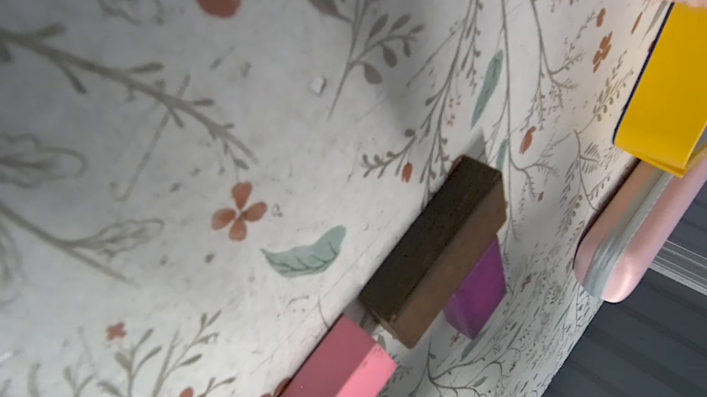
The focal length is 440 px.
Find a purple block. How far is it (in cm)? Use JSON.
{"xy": [482, 289], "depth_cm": 18.5}
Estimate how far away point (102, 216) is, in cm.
7.2
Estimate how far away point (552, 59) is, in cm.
16.7
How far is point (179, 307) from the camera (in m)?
0.09
